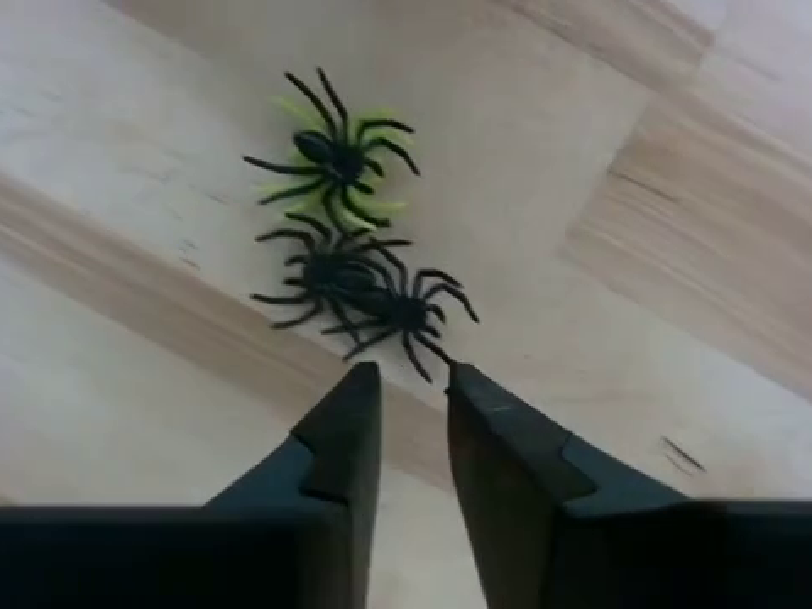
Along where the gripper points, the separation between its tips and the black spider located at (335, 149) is 2.5 cm.
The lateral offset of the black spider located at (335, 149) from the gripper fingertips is 1.8 cm to the left.
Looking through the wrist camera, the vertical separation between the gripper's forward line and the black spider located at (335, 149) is 4.4 cm up.
